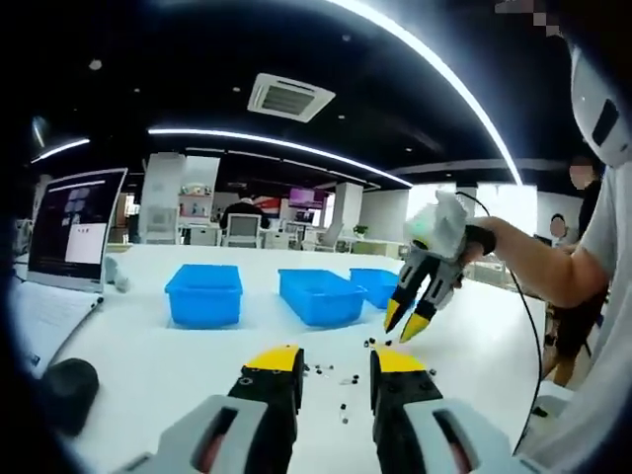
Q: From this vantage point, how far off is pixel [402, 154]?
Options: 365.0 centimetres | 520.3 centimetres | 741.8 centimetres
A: 365.0 centimetres
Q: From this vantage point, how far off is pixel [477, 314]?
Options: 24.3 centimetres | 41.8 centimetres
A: 41.8 centimetres
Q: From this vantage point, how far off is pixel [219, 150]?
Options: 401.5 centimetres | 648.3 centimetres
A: 401.5 centimetres
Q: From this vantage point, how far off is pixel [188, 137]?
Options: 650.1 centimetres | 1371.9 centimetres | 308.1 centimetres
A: 308.1 centimetres
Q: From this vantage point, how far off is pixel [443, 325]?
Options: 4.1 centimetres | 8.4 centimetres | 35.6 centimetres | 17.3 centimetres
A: 35.6 centimetres
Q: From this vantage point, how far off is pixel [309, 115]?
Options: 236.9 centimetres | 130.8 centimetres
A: 236.9 centimetres
